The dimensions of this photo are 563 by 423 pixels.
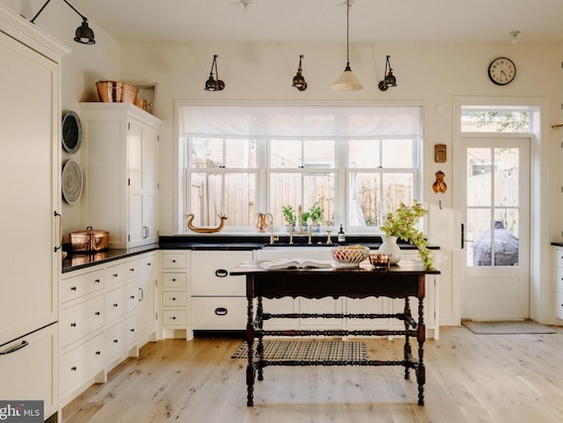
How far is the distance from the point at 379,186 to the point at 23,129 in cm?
372

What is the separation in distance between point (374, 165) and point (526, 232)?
194cm

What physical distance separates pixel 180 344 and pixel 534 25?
4.82 metres

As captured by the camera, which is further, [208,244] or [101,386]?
[208,244]

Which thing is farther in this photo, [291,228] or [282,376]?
[291,228]

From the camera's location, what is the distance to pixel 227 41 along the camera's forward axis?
4794mm

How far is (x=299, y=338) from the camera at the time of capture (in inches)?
171

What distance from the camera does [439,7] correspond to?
393 cm

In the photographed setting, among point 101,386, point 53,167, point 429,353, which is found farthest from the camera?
point 429,353

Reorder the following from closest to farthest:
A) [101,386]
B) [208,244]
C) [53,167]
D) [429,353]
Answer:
1. [53,167]
2. [101,386]
3. [429,353]
4. [208,244]

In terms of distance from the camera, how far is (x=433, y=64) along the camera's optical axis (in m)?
4.79

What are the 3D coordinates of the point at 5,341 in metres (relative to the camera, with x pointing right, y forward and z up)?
(-1.30, 2.03, -0.61)

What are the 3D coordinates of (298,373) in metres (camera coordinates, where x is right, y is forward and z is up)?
(0.14, 3.43, -1.31)

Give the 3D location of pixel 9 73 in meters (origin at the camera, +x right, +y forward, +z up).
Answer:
(-1.30, 2.06, 0.66)

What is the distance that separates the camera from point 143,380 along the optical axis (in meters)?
3.33

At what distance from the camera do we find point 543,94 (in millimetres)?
4745

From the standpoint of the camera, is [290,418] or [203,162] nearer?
[290,418]

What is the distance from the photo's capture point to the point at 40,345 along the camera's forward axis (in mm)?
2298

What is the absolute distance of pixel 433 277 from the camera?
4.28 m

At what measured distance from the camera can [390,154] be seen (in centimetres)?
497

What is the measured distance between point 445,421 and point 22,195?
8.97 feet

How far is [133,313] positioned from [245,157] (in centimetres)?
217

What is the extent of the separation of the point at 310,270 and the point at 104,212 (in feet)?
7.56
